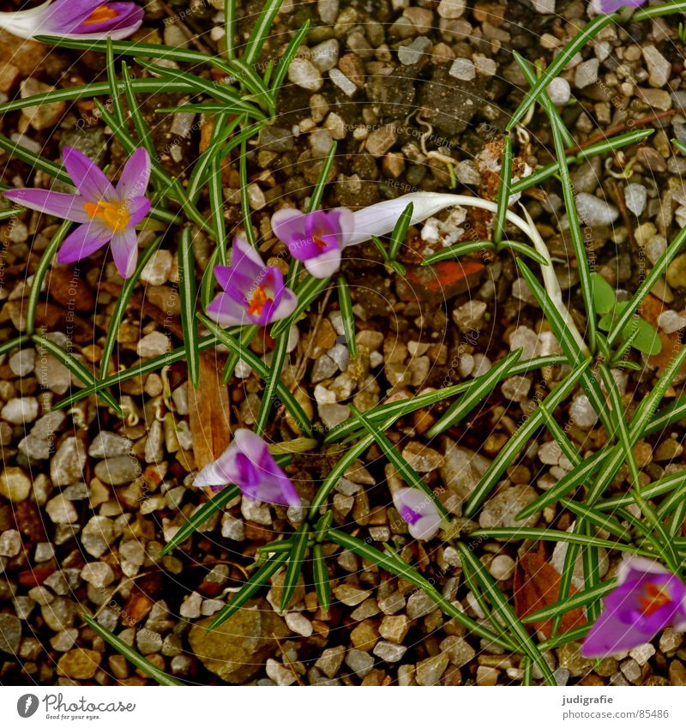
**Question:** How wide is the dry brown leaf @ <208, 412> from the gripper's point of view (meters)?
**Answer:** 0.013 meters

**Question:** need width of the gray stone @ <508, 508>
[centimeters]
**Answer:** 1.4 centimeters

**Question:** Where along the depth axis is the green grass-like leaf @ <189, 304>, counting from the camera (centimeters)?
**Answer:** 29.2 centimeters

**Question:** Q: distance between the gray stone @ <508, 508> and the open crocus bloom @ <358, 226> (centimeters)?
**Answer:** 10.5 centimeters

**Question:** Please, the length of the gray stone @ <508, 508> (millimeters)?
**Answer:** 22 millimeters

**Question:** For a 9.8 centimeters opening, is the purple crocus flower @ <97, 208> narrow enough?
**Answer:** yes

